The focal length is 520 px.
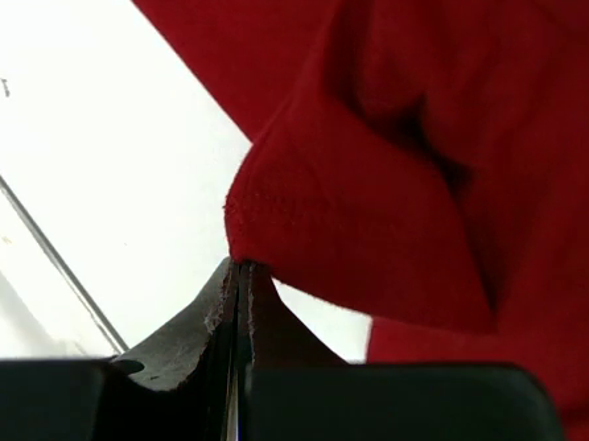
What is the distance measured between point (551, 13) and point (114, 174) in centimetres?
22.3

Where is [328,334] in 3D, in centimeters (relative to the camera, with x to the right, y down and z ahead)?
(1.6, 5.7, 26.5)

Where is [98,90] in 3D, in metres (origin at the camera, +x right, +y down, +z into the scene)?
(-0.099, -0.066, 0.255)

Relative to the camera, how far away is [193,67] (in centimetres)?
21.2

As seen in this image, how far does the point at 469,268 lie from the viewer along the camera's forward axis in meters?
0.18

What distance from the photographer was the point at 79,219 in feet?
1.06

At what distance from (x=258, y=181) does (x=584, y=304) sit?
11.6 cm

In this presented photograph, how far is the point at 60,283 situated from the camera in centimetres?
37.4

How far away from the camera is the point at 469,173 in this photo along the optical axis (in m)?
0.17

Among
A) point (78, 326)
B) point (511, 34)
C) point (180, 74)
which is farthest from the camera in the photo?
point (78, 326)

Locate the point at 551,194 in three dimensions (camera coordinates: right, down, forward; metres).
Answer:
(0.079, -0.008, 0.166)

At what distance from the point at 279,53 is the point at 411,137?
0.188ft

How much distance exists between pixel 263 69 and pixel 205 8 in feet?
0.11

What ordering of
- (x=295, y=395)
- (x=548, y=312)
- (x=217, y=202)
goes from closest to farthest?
(x=295, y=395) < (x=548, y=312) < (x=217, y=202)

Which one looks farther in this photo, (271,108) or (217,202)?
(217,202)

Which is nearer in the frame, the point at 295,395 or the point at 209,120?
the point at 295,395

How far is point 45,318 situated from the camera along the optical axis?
1.361ft

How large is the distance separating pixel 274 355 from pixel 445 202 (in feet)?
0.36

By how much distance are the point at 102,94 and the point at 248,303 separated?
0.19 metres

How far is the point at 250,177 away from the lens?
0.15m

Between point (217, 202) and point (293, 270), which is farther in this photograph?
point (217, 202)

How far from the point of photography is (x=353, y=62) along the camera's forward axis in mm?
165

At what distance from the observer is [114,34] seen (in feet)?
0.76
